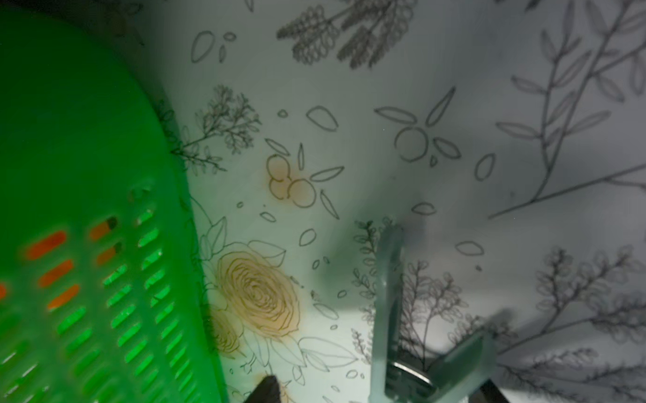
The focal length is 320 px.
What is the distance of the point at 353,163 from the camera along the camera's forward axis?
84mm

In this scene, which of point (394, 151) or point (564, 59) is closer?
point (564, 59)

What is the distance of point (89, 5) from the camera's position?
0.107 metres

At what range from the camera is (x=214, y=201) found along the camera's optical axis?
0.117 m

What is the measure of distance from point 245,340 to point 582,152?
0.459ft

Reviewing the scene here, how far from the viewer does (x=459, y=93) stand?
65 millimetres

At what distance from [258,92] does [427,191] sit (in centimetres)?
5.2

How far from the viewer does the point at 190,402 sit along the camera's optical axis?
145 millimetres

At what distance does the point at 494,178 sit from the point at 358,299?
0.057 m

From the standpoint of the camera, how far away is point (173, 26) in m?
0.095

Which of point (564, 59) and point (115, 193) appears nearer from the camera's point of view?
point (564, 59)

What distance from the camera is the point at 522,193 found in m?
0.065

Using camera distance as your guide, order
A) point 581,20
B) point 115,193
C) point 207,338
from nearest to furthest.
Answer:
point 581,20 → point 115,193 → point 207,338

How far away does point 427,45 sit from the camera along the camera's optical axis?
0.212 ft

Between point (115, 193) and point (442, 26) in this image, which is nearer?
point (442, 26)

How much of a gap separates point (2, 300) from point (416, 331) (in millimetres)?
101

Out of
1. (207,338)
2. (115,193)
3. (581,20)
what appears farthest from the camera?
(207,338)

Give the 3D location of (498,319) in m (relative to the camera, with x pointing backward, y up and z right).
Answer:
(-0.080, -0.031, 0.049)

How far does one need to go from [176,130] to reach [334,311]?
0.250 ft

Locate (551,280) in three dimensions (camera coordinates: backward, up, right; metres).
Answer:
(-0.069, -0.018, 0.056)

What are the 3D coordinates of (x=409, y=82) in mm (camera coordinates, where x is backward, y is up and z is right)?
(-69, 25, 20)

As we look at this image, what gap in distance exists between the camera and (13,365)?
0.276 feet
